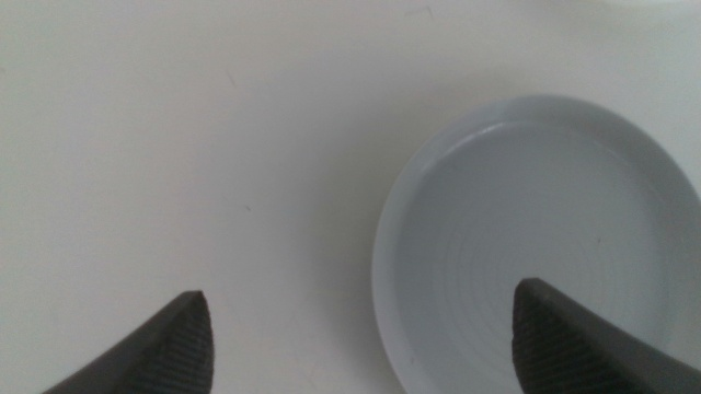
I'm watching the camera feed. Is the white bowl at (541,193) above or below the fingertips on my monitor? above
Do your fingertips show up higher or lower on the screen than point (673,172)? lower
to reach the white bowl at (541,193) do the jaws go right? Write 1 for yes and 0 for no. 1
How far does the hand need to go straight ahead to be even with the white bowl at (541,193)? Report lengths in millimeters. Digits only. 140
